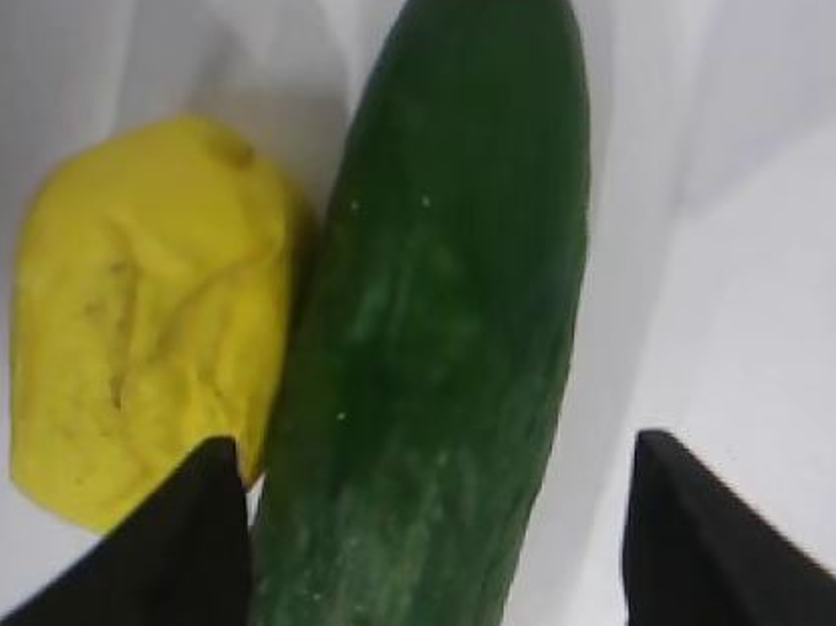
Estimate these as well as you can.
**If the robot moves its gripper to the right, does the gripper move toward the yellow lemon?**
No

**To bring the cucumber over to the yellow lemon, does the robot need to move it down or up in the image?**
Up

**Someone wants to drag the cucumber to the yellow lemon. Do they drag it right or left in the picture?**
Left

**Suppose the gripper extends 0.05 m forward. Do the fingertips end up short of the point level with the cucumber?**
No

